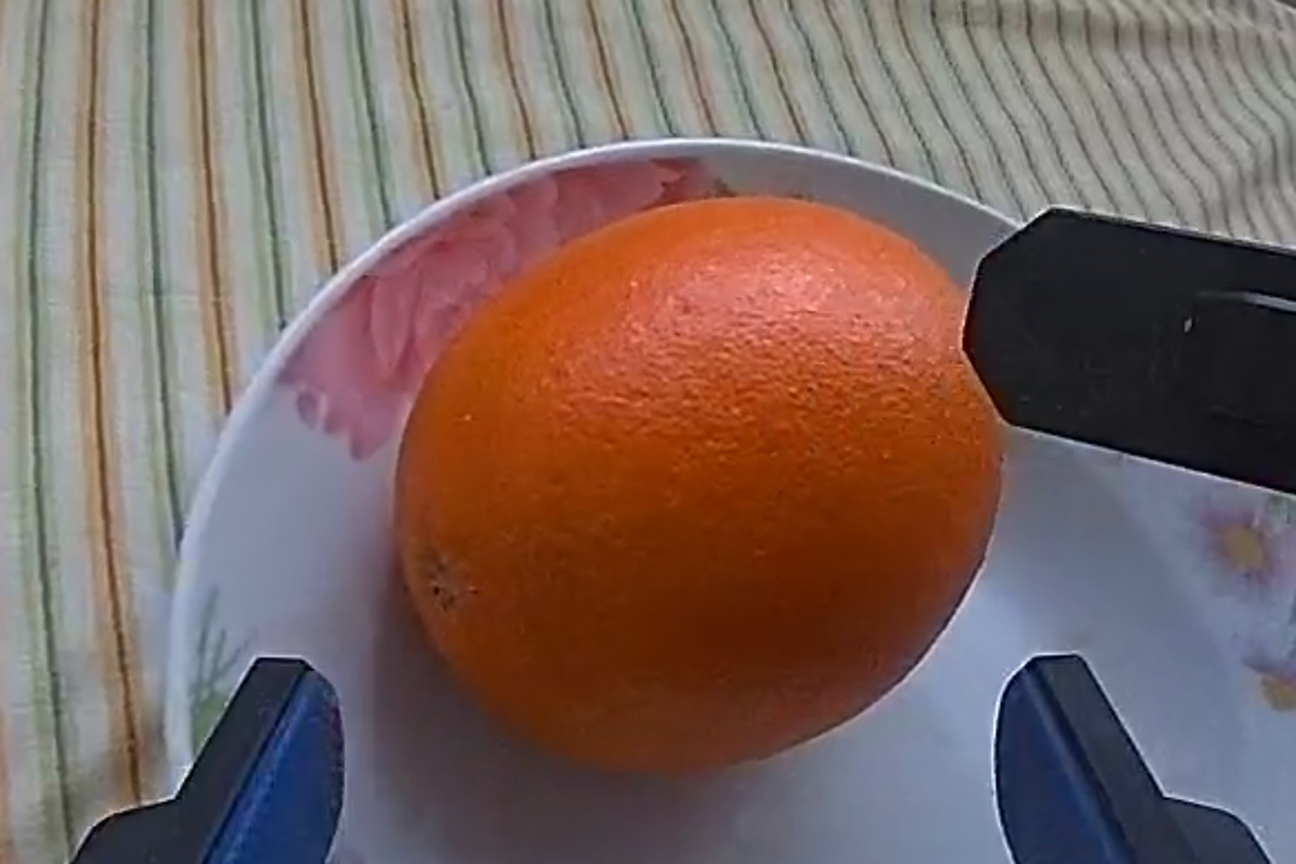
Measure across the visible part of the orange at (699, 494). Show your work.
True span: about 6.1 cm
Endpoints: (619, 221), (775, 751)
Span in pixels = sqrt((775 - 619)^2 + (751 - 221)^2) = 552 px
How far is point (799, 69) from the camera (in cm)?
27.9
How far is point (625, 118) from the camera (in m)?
0.25
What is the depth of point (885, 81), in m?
0.29
